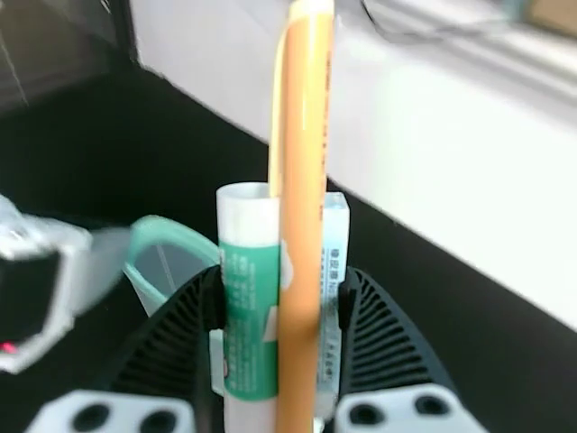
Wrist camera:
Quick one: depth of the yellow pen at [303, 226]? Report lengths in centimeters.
about 10.9 centimeters
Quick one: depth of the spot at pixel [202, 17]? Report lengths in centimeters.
about 61.1 centimeters
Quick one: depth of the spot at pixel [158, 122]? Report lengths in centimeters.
about 68.8 centimeters
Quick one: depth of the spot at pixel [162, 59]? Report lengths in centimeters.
about 74.6 centimeters
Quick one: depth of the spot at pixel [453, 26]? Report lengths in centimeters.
about 37.7 centimeters
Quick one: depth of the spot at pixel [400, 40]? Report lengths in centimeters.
about 42.5 centimeters
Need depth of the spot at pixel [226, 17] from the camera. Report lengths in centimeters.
about 57.5 centimeters
